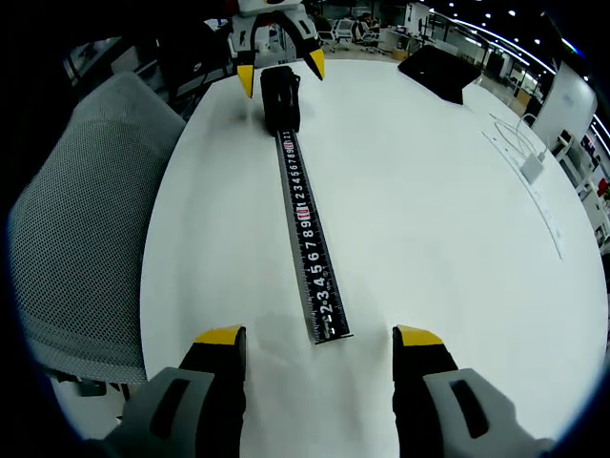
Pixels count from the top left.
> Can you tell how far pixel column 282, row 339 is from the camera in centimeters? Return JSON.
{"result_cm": 13.4}
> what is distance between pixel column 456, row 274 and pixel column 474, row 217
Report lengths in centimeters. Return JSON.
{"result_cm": 8.1}
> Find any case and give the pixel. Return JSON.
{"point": [281, 100]}
